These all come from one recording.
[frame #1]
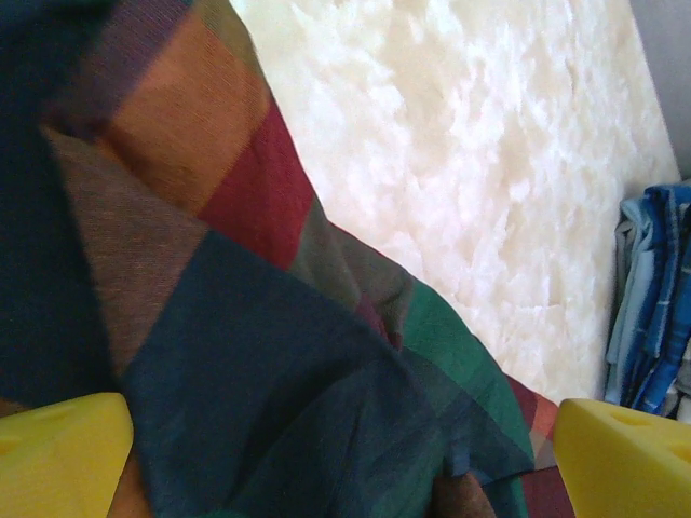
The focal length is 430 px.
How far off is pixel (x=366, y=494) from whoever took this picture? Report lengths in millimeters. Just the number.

169

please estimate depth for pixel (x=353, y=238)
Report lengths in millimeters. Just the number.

191

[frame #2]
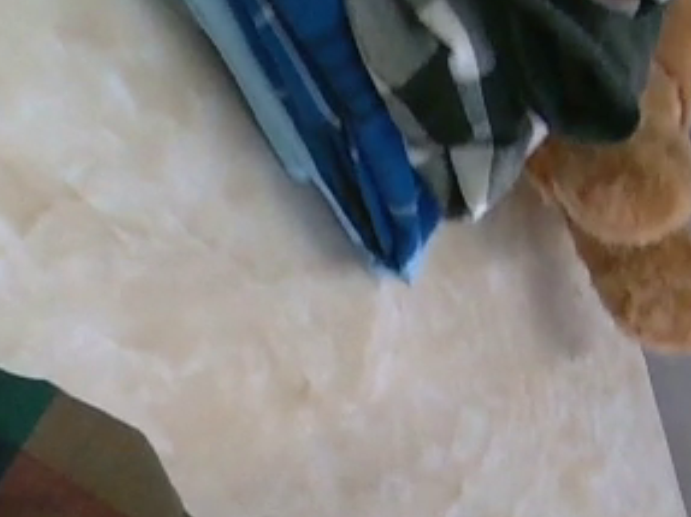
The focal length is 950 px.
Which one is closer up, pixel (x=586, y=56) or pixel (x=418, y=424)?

pixel (x=586, y=56)

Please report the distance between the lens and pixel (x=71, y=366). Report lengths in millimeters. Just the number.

300

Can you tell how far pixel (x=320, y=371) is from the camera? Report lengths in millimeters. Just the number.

405

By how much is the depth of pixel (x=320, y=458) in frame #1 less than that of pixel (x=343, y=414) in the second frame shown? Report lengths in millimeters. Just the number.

251

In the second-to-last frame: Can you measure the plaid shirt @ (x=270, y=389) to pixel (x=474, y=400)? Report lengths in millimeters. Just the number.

120

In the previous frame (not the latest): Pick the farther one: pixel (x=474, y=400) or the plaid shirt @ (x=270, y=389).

pixel (x=474, y=400)

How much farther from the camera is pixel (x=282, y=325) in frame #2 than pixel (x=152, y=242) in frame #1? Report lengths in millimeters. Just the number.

277

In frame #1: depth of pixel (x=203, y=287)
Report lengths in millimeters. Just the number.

123

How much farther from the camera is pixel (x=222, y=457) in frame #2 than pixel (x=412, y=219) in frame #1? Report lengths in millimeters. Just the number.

116

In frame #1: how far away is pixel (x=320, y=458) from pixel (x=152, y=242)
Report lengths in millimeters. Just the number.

100

